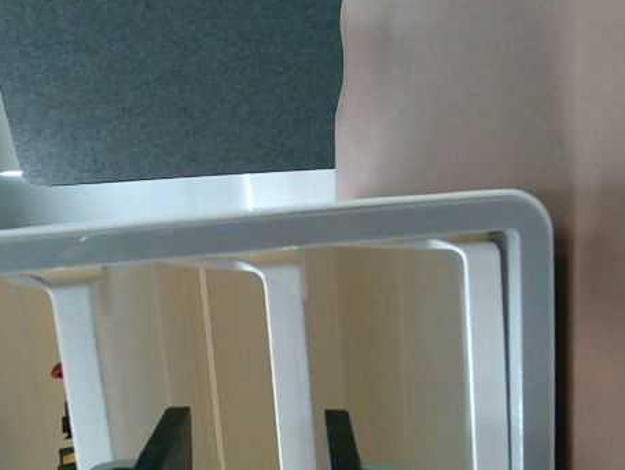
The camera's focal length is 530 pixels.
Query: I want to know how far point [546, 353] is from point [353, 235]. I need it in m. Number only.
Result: 0.075
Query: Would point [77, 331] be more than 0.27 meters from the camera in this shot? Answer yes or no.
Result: No.
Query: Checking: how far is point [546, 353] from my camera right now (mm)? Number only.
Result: 174
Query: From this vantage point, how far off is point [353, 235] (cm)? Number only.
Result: 16.5
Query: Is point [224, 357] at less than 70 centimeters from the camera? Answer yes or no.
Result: Yes.
